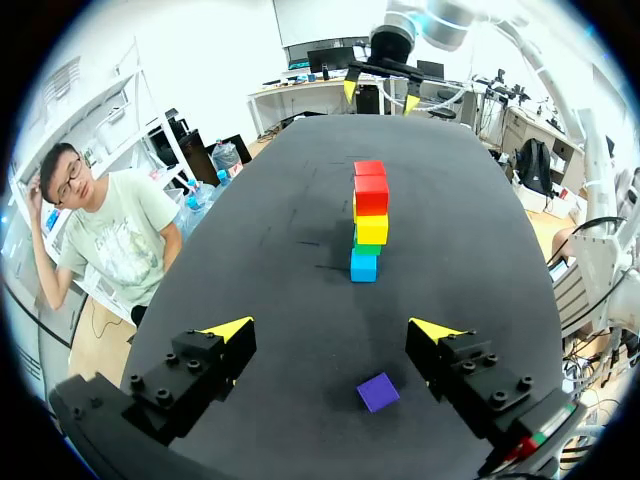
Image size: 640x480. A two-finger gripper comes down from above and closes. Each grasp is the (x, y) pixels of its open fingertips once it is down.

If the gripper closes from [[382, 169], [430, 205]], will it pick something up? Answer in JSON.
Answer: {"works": false, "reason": "misses"}

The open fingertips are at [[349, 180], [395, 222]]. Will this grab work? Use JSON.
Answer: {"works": true}

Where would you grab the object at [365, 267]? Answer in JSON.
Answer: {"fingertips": [[344, 205], [396, 207]]}

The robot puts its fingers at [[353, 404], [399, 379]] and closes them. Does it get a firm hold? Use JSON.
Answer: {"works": true}

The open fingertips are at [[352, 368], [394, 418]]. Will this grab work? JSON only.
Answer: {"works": true}

